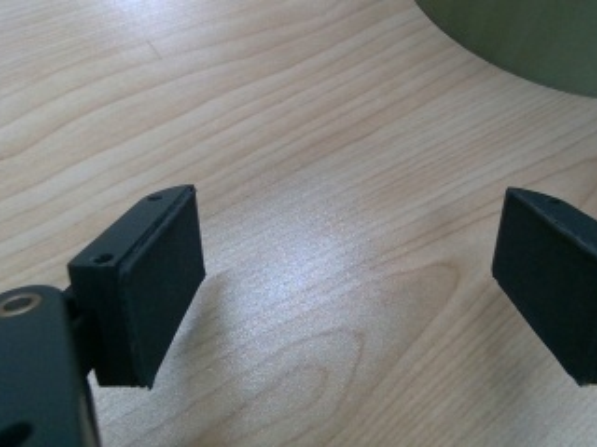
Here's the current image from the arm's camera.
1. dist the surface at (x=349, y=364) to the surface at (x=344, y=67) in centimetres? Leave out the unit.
11.6
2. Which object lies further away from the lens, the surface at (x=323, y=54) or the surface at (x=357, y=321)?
surface at (x=323, y=54)
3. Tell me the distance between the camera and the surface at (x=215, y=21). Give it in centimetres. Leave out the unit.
17.5
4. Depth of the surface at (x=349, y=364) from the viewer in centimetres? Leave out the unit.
10.7
